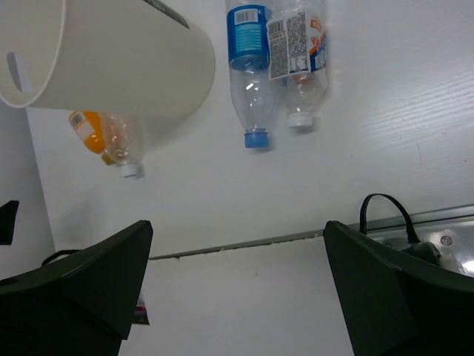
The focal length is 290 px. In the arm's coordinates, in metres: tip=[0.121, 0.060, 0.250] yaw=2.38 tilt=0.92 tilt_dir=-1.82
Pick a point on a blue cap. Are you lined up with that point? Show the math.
Blue cap: at (255, 140)
Where the gripper would land if lowered straight down: (350, 183)
Error right in the image ≈ -0.112 m
Error up in the image ≈ 0.055 m
Image right, in the arm's axes = (cos(yaw), sin(yaw)) = (cos(2.38), sin(2.38)) = (-0.724, 0.690)
Image up, in the arm's axes = (-sin(yaw), cos(yaw)) = (-0.690, -0.724)
Move = error right * image right + error up * image up = -0.112 * (-0.724, 0.690) + 0.055 * (-0.690, -0.724) = (0.043, -0.117) m
New position = tip + move = (0.121, 0.060) + (0.043, -0.117) = (0.164, -0.057) m
Length of the move = sqrt(0.043^2 + (-0.117)^2) = 0.125 m
Lined up (within 0.02 m)? 0.125 >= 0.02, so no
